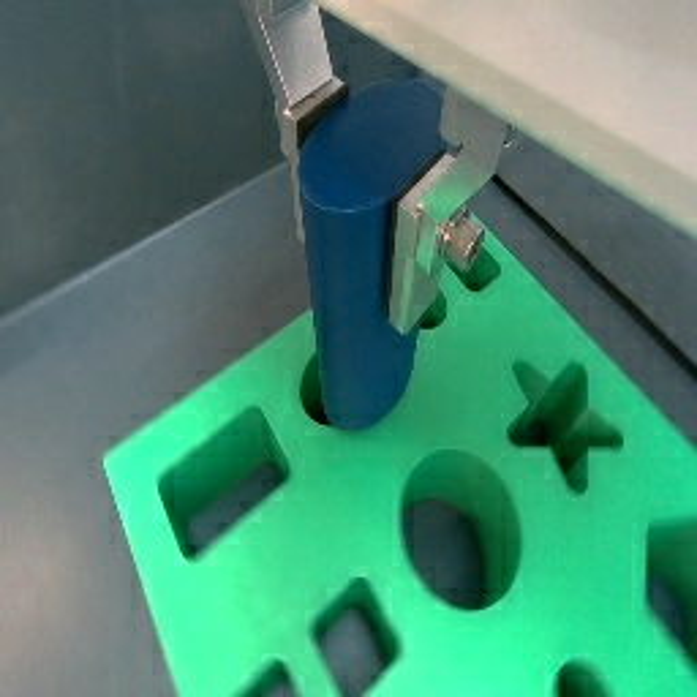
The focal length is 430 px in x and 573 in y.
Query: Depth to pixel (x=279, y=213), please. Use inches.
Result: ~13.1 inches.
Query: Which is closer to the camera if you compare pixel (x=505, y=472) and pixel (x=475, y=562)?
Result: Pixel (x=505, y=472).
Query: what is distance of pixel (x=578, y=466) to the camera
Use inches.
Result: ~8.0 inches.
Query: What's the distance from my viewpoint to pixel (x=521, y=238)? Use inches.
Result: ~12.9 inches.
